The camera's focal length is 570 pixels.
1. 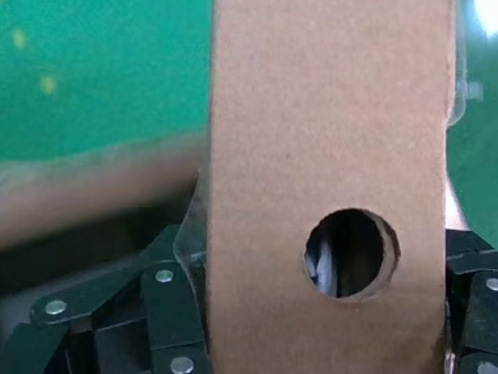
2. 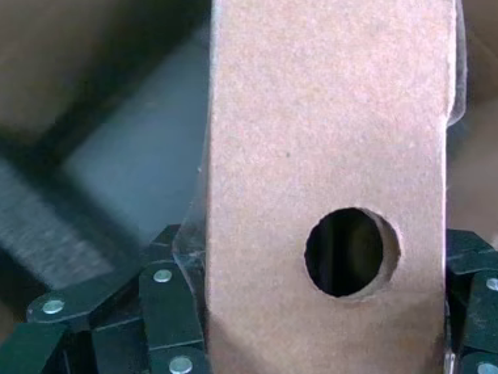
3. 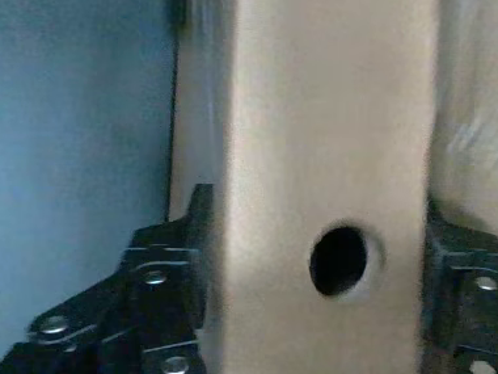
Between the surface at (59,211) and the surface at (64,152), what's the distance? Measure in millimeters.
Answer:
23
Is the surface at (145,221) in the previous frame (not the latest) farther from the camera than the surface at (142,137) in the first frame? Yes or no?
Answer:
No
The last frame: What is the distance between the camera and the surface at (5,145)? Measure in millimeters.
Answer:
209
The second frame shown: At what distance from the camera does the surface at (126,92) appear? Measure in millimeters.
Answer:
470
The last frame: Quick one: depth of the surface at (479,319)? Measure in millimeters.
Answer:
104
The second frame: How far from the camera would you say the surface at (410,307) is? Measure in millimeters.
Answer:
118
